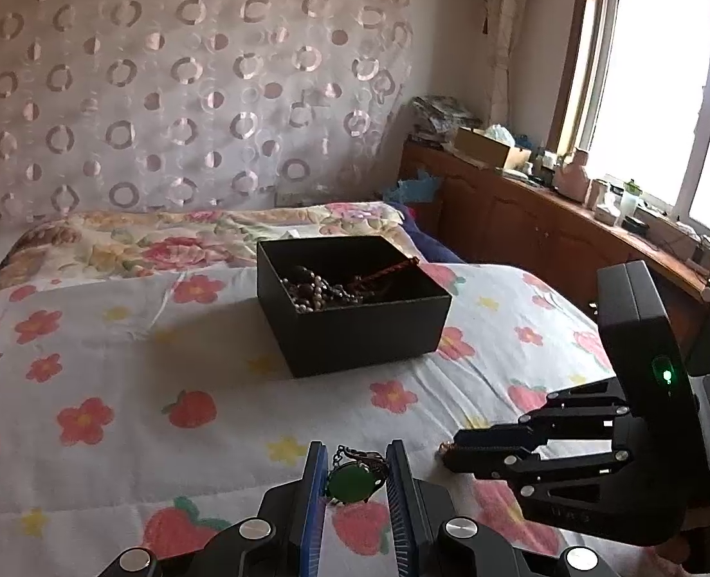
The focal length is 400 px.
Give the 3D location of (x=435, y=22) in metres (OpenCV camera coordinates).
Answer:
(0.461, -1.626, 1.952)

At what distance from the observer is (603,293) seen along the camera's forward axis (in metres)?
0.140

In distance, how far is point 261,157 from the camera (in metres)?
2.016

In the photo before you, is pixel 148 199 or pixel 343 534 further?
pixel 148 199

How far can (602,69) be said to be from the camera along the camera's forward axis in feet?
5.129

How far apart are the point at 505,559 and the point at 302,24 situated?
2213mm

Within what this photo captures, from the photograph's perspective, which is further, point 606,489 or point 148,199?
point 148,199

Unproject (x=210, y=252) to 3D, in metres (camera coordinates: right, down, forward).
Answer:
(-0.410, -0.113, 1.081)

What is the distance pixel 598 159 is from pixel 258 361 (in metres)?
2.124

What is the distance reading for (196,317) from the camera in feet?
1.087

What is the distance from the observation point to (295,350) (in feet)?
0.887

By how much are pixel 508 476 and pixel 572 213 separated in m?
1.470

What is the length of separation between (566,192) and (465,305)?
60.27 inches

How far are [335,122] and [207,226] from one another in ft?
3.729

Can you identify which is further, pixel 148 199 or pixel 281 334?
pixel 148 199

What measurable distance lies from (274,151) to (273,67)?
469 mm

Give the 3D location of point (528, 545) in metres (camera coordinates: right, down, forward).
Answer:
(0.102, 0.144, 0.176)

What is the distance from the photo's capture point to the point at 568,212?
1.382 meters

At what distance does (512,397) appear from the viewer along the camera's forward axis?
295mm

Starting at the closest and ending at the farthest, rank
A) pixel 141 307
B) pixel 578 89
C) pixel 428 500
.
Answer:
pixel 428 500 → pixel 141 307 → pixel 578 89

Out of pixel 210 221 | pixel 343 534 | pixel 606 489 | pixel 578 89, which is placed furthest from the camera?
pixel 578 89

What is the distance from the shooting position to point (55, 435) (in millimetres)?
192

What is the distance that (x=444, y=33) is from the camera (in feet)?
6.583
